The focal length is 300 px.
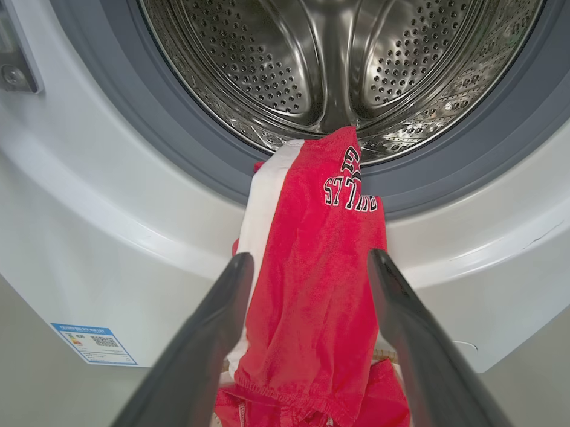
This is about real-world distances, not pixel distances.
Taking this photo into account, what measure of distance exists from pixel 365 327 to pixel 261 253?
11.1 centimetres

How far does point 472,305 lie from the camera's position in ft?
0.963

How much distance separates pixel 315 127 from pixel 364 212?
1.074 feet

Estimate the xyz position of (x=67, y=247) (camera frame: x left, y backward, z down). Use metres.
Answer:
(0.173, -0.253, 0.027)

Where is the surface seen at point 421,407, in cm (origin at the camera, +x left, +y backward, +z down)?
(-2.9, -6.0, 4.1)

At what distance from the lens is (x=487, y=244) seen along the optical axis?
0.799ft

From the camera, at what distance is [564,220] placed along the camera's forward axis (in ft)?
0.686

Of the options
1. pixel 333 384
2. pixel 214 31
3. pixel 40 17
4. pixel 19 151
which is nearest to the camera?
pixel 40 17

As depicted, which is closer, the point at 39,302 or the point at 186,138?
the point at 186,138

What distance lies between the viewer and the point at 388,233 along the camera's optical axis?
250 mm

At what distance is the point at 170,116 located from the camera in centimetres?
19.8

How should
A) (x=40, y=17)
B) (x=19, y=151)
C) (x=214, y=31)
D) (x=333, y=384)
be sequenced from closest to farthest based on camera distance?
(x=40, y=17) < (x=19, y=151) < (x=333, y=384) < (x=214, y=31)

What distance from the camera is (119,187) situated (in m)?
0.227

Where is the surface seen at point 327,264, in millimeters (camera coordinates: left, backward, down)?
(-31, -214, 37)

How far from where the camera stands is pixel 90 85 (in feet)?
0.581

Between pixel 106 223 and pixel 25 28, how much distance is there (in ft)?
0.430

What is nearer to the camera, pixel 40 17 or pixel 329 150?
pixel 40 17

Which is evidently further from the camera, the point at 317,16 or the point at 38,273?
the point at 317,16

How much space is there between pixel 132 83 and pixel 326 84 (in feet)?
1.141

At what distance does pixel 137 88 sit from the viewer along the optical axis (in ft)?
0.595

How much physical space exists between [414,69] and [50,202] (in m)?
0.444

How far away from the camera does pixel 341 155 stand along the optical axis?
0.763 ft

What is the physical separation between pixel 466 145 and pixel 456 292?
0.481 ft
